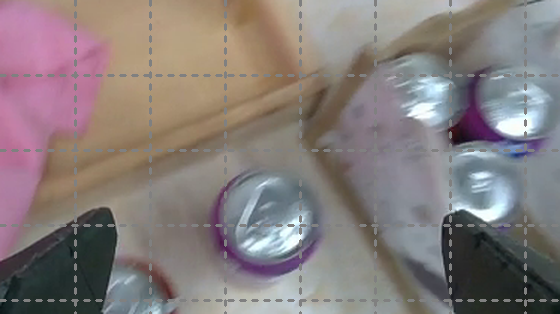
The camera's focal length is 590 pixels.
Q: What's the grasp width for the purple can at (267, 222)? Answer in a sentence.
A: In reality, the purple can at (267, 222) is 62 mm wide.
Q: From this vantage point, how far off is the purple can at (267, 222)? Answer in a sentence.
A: The camera sees the purple can at (267, 222) at a depth of 331 mm.
